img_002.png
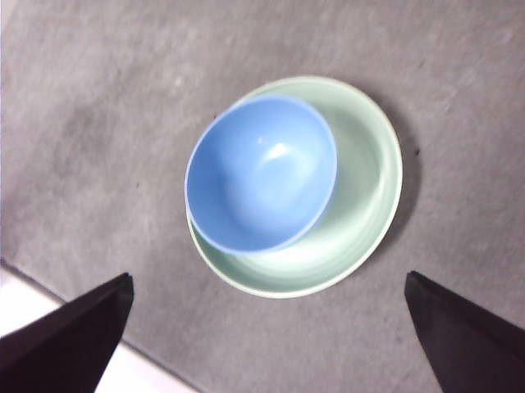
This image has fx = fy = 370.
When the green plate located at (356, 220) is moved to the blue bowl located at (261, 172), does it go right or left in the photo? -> left
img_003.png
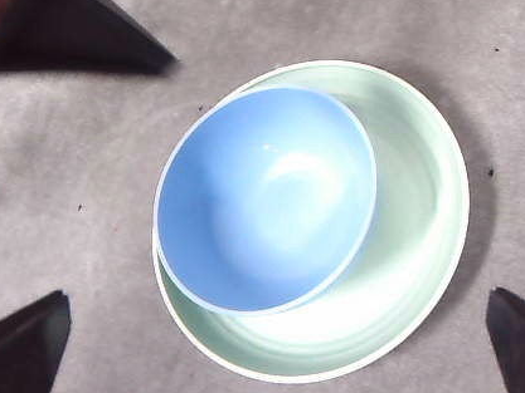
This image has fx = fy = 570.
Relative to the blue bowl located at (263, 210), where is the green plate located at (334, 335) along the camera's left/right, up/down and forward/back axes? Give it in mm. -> right 42, down 69 and back 45
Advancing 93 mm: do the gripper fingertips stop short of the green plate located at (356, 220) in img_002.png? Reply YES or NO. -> YES
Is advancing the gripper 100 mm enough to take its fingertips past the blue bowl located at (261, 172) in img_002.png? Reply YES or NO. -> NO
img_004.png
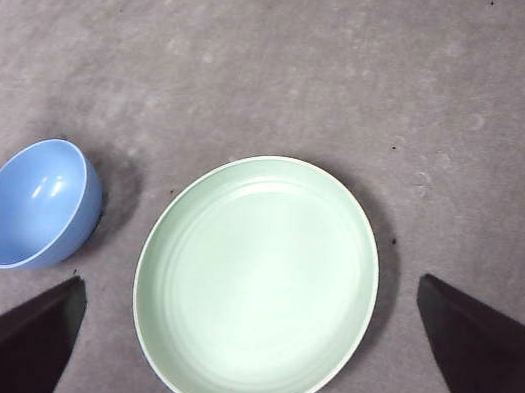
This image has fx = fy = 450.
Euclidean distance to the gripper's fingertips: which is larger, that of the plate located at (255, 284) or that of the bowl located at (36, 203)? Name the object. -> bowl
